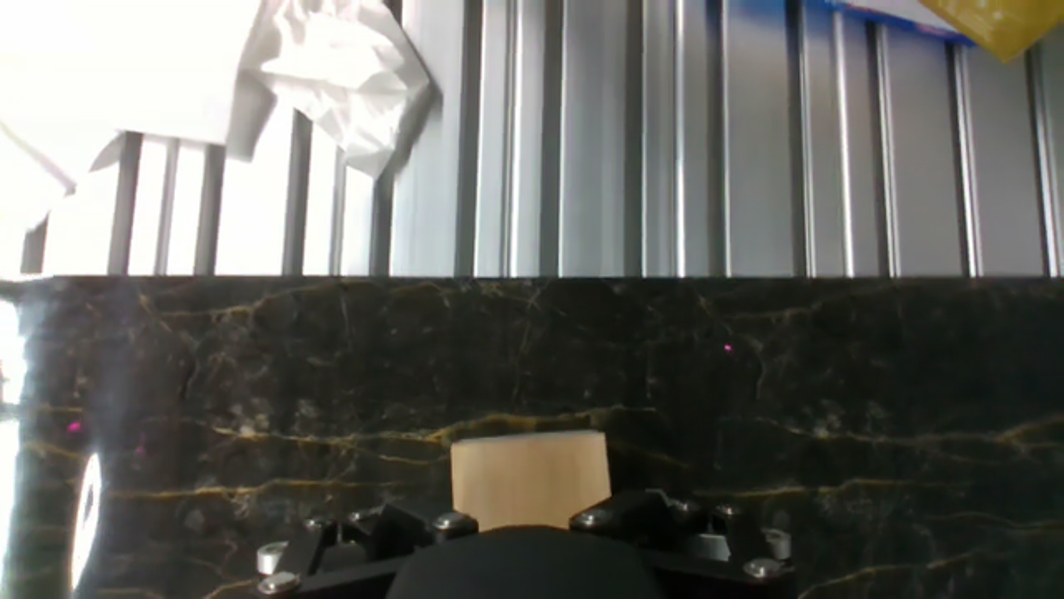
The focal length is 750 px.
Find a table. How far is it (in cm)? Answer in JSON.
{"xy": [832, 385], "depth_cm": 34.7}
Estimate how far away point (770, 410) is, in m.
0.345
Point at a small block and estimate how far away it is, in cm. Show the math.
Pixel: (531, 480)
Edges: (453, 486), (609, 476)
Size in the image = sqrt((609 - 453)^2 + (486 - 476)^2) = 156 px
Actual size: about 5.9 cm
Depth = focal length * actual size / size in the image = 750 * 5.9 / 156 = 28.4 cm
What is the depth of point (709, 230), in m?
0.360
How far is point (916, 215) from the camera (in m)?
0.363
